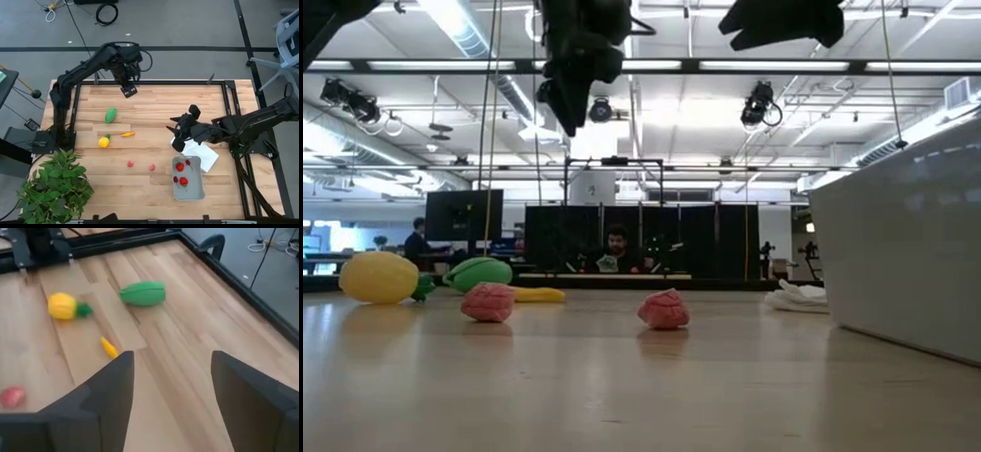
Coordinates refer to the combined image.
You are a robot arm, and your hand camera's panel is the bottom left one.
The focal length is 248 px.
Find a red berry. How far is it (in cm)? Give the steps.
Position in the image: (12, 397)
Edge pixels: (11, 386), (14, 407)
Apparent size = √((14 - 11)² + (407 - 386)²) = 21 px
Real size ≈ 2.9 cm
Distance from the camera = focal length · real size / apparent size = 248 · 2.9 / 21 = 34.2 cm
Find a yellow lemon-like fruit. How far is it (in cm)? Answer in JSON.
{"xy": [62, 306], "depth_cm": 43.9}
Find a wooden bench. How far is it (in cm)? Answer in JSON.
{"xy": [162, 331], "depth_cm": 46.5}
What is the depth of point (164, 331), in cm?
46.5
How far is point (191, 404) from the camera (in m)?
0.368
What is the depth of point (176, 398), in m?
0.372
